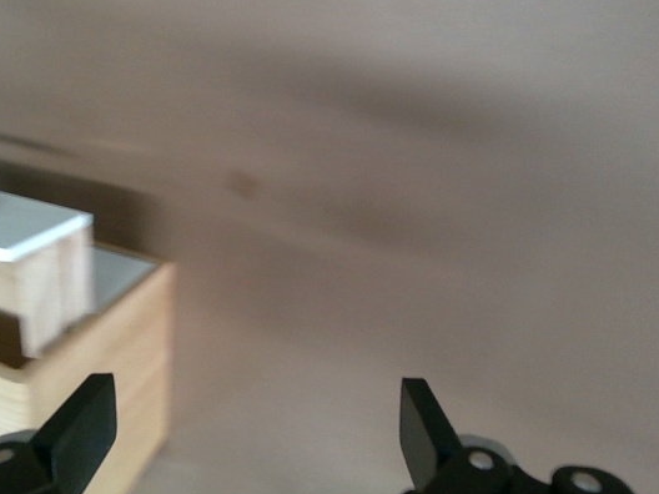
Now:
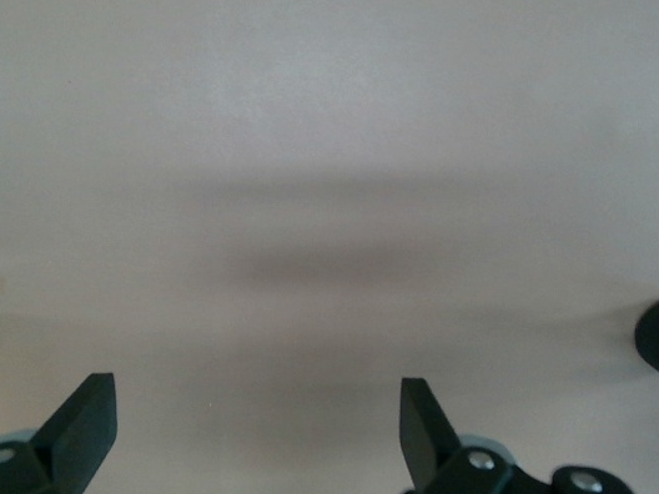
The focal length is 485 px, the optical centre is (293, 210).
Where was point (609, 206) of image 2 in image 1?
out of view
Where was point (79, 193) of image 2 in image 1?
[395, 101]
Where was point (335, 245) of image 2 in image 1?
out of view
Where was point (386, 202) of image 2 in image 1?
out of view
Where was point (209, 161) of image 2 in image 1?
[611, 104]
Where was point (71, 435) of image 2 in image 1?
on the gripper
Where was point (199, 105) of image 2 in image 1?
[638, 12]
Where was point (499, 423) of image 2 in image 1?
out of view
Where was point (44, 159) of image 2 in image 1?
[363, 39]
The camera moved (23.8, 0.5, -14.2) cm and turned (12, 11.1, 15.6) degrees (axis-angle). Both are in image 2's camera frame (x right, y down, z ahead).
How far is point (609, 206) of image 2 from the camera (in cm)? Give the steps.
In image 1: out of view, so can't triangulate
Depth by eye ~ 53.9 cm
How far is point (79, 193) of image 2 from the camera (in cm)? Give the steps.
In image 1: (395, 101)
Lens distortion: small
With the camera's turn undone = (395, 101) rotated by (-12, -11.1, -15.6) degrees = (281, 195)
Shift in x = 281 - 79 = 202 px
Pixels from centre = 281 - 293 = -12 px
Depth = (focal length * move right - pixels from centre * move ahead) / shift = (485 * 23.8 - (-12) * (-14.2)) / 202 = (11543 - 170.4) / 202 = 11372.6 / 202 = 56.3 cm
